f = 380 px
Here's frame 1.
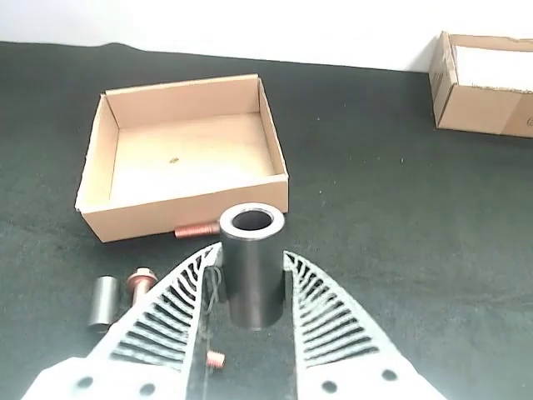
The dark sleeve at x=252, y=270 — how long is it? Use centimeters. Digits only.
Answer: 4.1
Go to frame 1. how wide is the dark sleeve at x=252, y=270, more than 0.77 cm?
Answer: Yes
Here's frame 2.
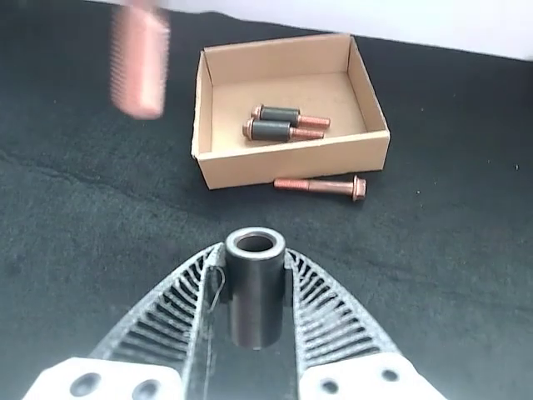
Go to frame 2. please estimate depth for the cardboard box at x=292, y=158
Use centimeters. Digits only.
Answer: 30.4
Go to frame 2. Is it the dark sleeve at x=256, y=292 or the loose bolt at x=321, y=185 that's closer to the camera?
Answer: dark sleeve
